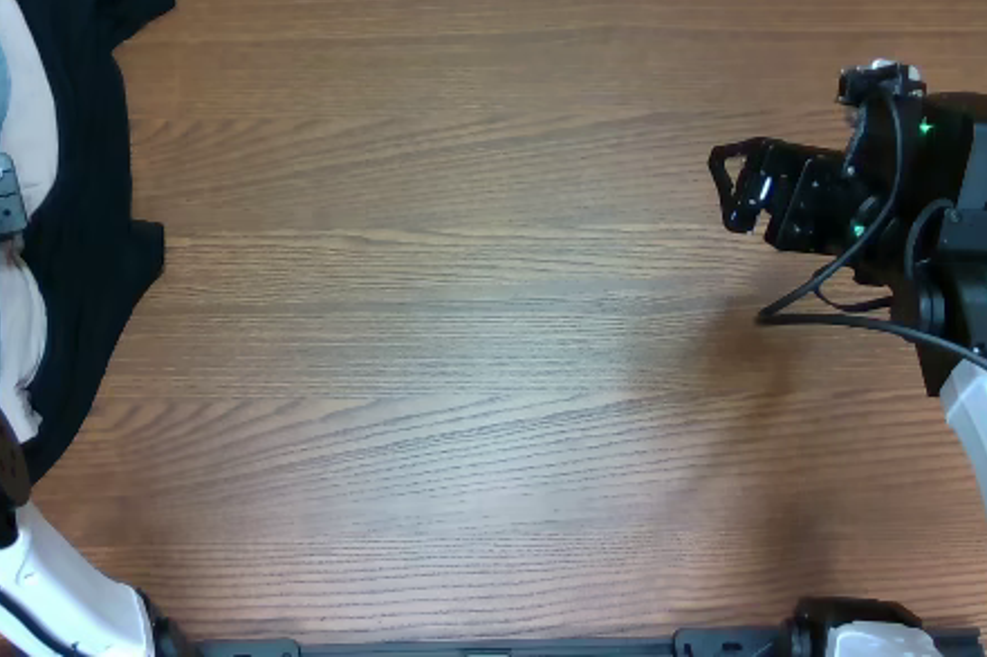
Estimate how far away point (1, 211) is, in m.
0.83
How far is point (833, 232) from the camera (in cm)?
66.2
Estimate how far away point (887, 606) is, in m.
0.71
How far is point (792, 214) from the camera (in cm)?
67.3
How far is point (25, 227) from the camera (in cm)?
83.3
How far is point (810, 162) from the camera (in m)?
0.66
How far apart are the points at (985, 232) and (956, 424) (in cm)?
11.3
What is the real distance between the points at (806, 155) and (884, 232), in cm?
7.4
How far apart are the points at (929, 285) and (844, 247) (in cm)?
11.3
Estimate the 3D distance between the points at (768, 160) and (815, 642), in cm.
33.1
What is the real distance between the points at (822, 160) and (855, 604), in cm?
30.9
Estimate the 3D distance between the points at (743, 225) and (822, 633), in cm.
27.9
